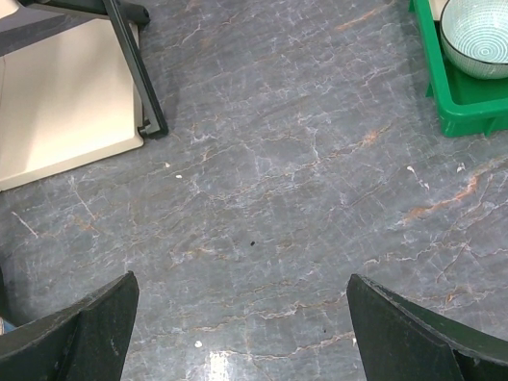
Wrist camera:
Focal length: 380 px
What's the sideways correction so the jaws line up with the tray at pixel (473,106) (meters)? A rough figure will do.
My estimate is 0.21 meters to the right.

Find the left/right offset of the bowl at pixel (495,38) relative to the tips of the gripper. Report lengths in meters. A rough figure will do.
It's 0.27 meters to the right.

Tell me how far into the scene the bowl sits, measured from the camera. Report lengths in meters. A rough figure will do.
Around 0.39 meters.

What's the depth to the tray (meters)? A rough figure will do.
I'd estimate 0.33 meters.

